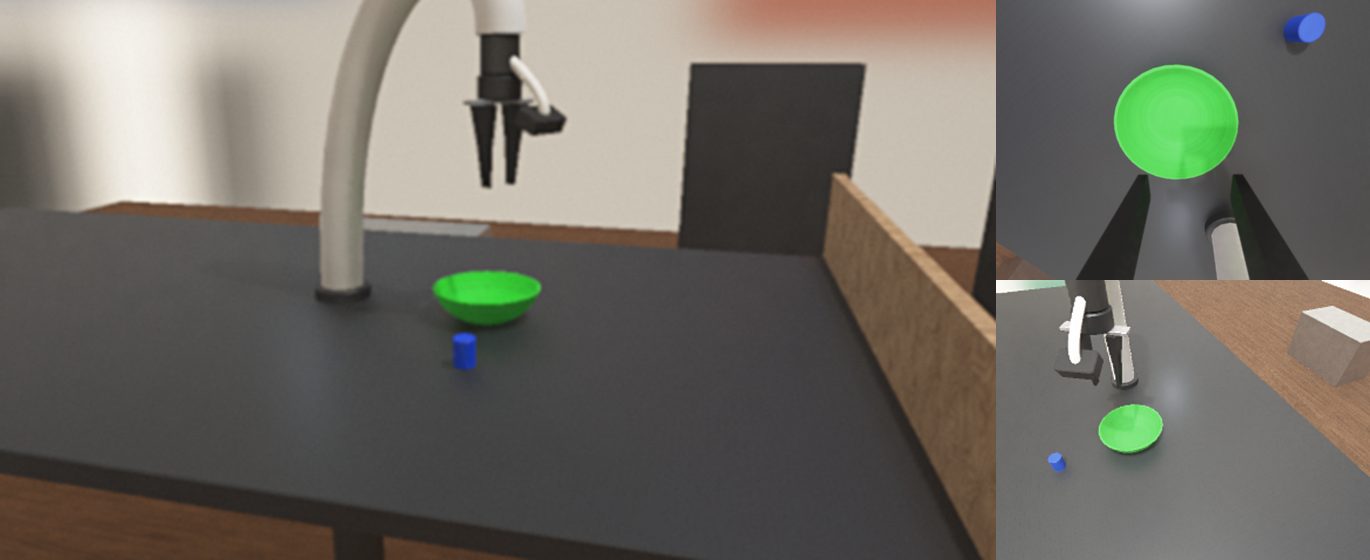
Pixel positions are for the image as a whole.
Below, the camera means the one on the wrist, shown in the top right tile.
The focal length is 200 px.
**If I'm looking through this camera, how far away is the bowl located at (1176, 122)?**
30.0 cm, roughly.

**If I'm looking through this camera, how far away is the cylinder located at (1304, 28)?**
21.5 cm, roughly.

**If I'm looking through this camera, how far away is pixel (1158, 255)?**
45.1 cm, roughly.

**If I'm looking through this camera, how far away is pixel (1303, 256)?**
45.3 cm, roughly.

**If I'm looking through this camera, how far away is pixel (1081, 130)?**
31.0 cm, roughly.

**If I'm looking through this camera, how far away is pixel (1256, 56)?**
26.2 cm, roughly.

